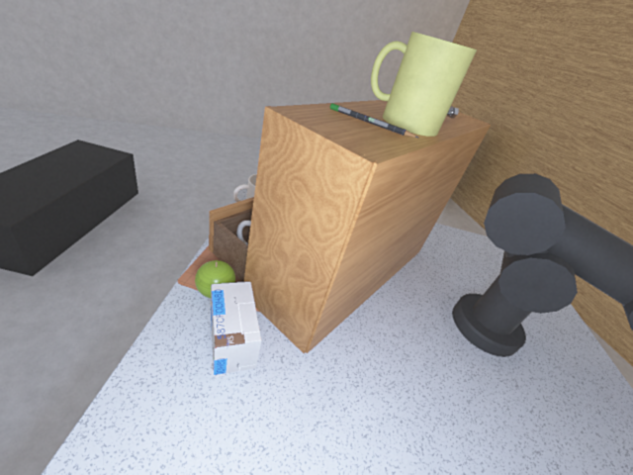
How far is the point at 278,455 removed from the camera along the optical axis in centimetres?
39.6

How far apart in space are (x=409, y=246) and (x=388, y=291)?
11.1 centimetres

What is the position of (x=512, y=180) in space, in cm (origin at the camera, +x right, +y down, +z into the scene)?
(34.9, -10.1, 54.5)

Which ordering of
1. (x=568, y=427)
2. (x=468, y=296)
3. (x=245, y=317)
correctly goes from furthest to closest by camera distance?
(x=468, y=296) → (x=568, y=427) → (x=245, y=317)

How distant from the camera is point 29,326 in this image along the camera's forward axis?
4.298 ft

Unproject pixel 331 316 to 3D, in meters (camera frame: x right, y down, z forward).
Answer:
(0.025, 0.129, 0.504)

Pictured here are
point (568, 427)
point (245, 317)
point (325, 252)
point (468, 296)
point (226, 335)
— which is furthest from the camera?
point (468, 296)

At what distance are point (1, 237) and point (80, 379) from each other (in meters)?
0.747

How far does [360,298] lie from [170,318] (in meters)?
0.340

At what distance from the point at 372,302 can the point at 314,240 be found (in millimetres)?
303

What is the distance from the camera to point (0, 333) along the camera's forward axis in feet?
4.133

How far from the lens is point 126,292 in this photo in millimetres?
1545

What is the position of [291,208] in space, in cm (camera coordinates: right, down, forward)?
(-3.4, -3.9, 41.1)

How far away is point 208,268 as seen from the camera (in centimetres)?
53.3

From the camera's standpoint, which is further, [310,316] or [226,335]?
[310,316]

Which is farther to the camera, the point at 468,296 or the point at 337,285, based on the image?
the point at 468,296

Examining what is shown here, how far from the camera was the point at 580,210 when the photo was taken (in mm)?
2227

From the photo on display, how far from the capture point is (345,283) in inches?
18.15

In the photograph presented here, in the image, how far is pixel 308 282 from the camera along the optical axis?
0.442 meters

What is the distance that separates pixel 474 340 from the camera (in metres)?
0.610

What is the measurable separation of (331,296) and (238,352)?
155mm

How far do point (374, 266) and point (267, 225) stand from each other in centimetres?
20.5

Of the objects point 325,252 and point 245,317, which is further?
point 245,317
